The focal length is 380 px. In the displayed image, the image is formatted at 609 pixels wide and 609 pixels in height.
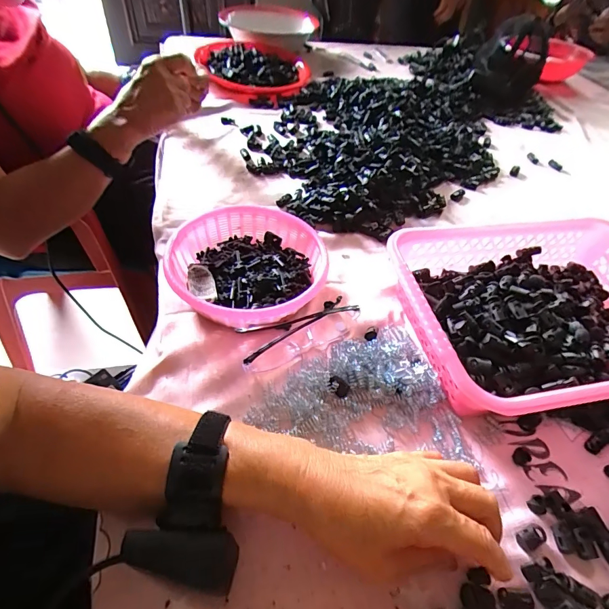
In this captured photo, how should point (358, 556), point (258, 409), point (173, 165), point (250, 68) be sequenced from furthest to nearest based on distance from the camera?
point (250, 68) > point (173, 165) > point (258, 409) > point (358, 556)

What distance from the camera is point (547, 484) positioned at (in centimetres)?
31.8

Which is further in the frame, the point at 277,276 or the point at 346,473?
the point at 277,276

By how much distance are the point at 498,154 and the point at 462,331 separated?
51.8 centimetres

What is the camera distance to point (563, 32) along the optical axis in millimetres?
1333

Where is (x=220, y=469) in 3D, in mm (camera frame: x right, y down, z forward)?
(-55, 107, 246)

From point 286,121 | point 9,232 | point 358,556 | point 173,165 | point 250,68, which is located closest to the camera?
point 358,556

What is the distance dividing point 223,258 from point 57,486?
26.6cm

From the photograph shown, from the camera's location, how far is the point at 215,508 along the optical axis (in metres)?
0.250

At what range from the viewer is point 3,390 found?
0.262 meters

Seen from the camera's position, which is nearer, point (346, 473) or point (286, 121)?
point (346, 473)

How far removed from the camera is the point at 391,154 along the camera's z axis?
1.944 ft

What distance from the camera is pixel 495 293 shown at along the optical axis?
0.385 meters

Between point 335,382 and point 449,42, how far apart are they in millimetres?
1079

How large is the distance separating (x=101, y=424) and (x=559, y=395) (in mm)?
335

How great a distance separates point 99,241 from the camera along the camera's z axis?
24.39 inches

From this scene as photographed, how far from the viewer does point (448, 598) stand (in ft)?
0.851

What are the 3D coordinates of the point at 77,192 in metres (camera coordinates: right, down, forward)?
(-0.301, -0.148, 0.503)

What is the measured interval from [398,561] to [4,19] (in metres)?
0.774

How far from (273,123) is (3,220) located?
46.1 cm

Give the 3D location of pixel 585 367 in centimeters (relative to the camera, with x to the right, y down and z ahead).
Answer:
(25.4, 5.7, 34.2)

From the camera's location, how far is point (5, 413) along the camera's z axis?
258 mm

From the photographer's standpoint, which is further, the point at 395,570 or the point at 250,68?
the point at 250,68
